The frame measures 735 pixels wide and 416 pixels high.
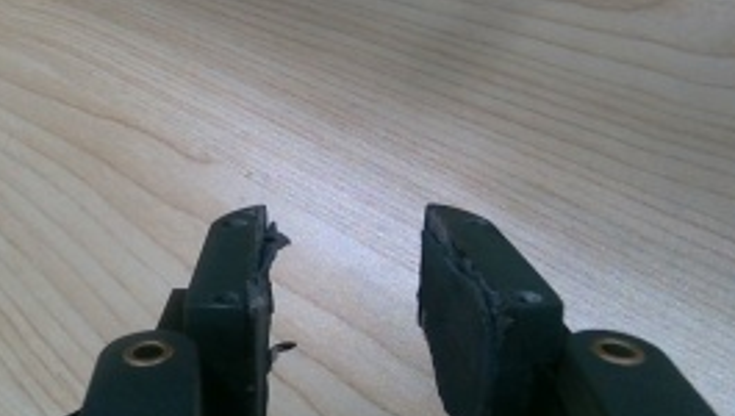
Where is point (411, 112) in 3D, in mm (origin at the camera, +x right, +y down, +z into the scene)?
(11, -26, 167)

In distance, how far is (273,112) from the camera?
17.7 centimetres

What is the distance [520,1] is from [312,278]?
96 millimetres

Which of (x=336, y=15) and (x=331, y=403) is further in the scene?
(x=336, y=15)

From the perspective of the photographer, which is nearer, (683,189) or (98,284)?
(683,189)

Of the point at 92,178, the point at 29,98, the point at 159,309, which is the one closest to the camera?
the point at 159,309

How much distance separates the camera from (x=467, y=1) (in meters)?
0.178

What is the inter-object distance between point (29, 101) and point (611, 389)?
0.208 metres

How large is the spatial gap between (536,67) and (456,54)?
2.2cm

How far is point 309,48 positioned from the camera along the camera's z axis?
0.604 feet

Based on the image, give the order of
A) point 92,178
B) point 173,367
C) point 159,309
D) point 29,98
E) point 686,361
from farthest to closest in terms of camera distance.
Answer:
point 29,98 → point 92,178 → point 159,309 → point 686,361 → point 173,367

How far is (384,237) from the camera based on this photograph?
15.3cm

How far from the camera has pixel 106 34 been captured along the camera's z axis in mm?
208

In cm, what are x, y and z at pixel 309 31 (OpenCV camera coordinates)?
(-1.8, -5.4, 18.7)

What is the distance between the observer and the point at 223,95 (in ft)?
0.603

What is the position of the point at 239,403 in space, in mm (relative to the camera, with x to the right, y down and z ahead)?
(-17, 26, 77)

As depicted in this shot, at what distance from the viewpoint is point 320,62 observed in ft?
0.593

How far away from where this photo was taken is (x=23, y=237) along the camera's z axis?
0.179 m

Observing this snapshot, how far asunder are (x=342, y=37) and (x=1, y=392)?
14.3cm

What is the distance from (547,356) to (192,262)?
111 millimetres

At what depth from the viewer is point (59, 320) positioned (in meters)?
0.163

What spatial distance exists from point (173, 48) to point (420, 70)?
0.085 metres

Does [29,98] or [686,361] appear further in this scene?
[29,98]
